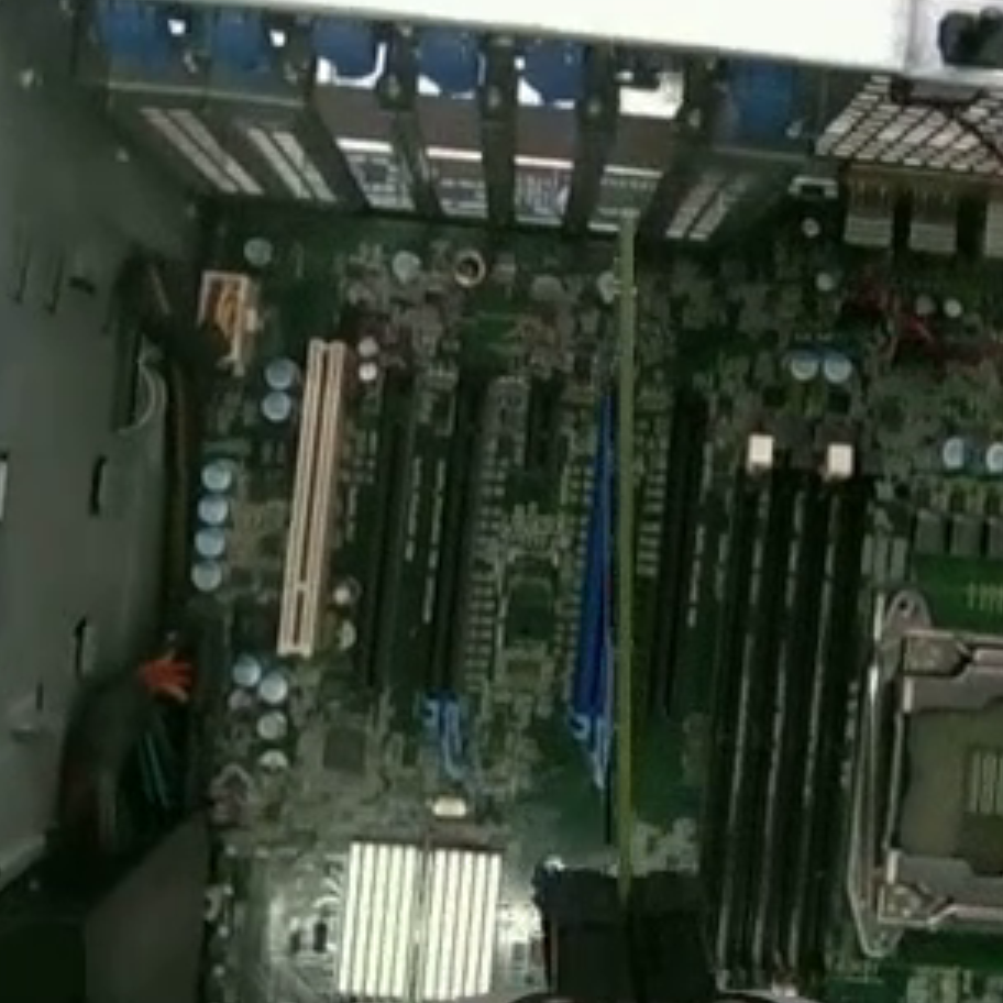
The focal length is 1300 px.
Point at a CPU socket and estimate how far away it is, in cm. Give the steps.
Pixel: (991, 747)
Endpoints: (986, 930), (991, 633)
Span in the image = √((991 − 986)² + (930 − 633)²) = 297 px
Actual span ≈ 8.3 cm
Distance from the camera = focal length × actual span / span in the image = 1300 × 8.3 / 297 = 36.3 cm
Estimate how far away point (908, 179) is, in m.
0.347
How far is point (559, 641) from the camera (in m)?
0.367
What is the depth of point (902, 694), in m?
0.363
